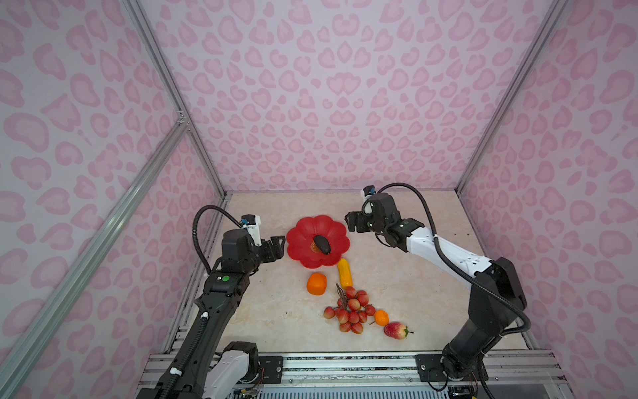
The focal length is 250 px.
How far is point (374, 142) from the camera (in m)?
1.071
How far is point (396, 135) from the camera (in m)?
1.044
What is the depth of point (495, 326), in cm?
46.8
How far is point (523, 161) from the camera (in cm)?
89.1
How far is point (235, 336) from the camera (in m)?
0.818
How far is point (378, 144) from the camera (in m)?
1.078
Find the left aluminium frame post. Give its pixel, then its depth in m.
(183, 114), 0.922 m
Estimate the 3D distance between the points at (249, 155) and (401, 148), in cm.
67.2
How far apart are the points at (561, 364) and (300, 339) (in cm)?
79.6
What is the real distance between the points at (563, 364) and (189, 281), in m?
1.292
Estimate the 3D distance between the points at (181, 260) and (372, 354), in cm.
77.0
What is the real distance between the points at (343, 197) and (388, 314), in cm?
57.5
